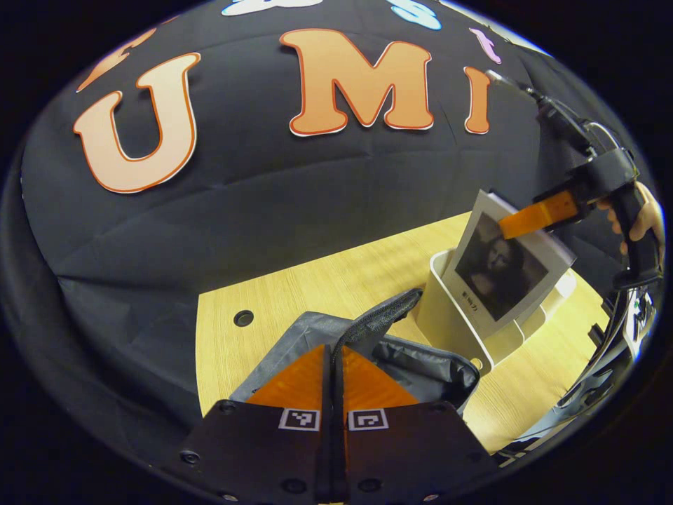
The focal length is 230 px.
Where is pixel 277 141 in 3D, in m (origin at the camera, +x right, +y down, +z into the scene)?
(-0.114, -0.252, 0.385)

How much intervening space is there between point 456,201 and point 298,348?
2.522ft

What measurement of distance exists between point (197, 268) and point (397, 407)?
60.3cm

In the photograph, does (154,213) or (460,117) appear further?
(460,117)

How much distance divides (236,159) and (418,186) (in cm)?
50.7

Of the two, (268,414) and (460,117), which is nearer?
(268,414)

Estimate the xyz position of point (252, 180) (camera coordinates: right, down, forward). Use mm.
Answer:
(-174, -173, 425)

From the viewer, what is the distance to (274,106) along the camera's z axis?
0.33 metres

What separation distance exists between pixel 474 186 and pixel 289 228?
0.72 meters

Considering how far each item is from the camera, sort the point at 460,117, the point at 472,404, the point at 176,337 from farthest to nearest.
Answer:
1. the point at 176,337
2. the point at 460,117
3. the point at 472,404

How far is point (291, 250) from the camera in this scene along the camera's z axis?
609 millimetres

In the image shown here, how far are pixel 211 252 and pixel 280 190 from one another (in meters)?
0.25

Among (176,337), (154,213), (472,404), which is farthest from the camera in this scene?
(176,337)

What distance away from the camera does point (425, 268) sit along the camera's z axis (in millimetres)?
603

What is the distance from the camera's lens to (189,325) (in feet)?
1.96

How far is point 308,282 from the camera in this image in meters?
0.62

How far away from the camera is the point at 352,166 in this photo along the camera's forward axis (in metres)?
0.49

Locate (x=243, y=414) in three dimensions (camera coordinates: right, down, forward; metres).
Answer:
(-0.034, 0.068, 0.056)

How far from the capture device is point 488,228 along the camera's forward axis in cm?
25.6

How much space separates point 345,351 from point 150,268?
0.59 metres

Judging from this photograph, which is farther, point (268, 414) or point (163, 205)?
point (163, 205)

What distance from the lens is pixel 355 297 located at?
0.56m

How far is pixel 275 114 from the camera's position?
34.1 cm
